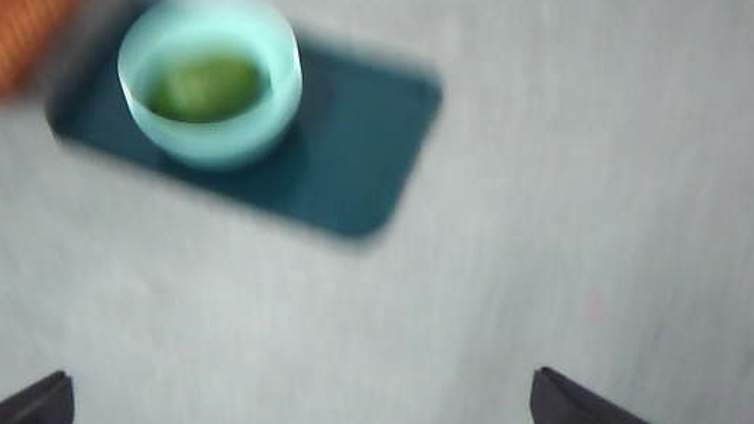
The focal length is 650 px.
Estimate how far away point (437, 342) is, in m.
0.406
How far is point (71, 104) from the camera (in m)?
0.500
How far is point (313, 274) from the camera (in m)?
0.432
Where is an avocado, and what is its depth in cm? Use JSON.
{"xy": [203, 88], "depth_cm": 43.3}
